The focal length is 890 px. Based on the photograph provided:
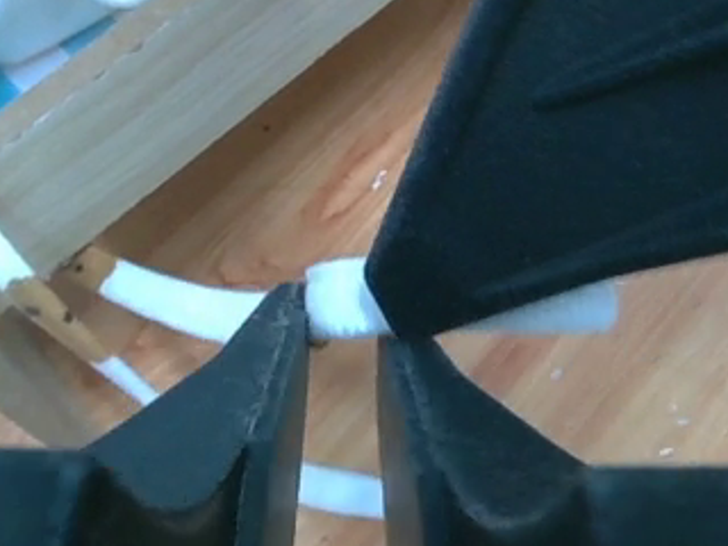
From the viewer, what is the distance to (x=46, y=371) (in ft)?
0.969

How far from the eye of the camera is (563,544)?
0.038 m

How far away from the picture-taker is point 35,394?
10.61 inches

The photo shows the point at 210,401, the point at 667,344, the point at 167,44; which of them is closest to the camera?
the point at 210,401

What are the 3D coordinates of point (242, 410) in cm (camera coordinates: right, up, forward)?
(-1.3, -1.4, 9.3)

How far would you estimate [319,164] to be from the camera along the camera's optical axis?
35.5cm

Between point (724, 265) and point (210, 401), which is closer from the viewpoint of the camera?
point (210, 401)

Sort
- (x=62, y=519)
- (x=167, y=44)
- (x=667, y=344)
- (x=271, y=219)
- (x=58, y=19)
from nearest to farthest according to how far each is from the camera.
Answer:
(x=62, y=519)
(x=167, y=44)
(x=58, y=19)
(x=667, y=344)
(x=271, y=219)

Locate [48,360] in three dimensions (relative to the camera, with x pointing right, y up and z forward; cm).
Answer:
(-11.0, -3.0, 31.0)

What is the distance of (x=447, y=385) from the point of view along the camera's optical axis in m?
0.103

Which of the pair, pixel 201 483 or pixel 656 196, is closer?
pixel 201 483

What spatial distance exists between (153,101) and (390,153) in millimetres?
126

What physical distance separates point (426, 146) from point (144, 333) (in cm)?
24.5

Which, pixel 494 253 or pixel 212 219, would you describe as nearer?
pixel 494 253

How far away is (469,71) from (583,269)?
28 mm

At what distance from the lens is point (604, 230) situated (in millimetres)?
106

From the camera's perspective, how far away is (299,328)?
0.409 ft

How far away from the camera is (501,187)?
0.105 meters

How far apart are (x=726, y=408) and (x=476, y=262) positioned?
19.8 centimetres

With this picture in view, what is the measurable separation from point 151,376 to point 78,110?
12.1 centimetres

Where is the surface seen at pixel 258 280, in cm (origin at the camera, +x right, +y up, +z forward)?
(-4.0, -0.3, 33.4)

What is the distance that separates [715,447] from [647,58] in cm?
20.8

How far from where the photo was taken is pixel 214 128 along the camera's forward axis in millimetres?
271
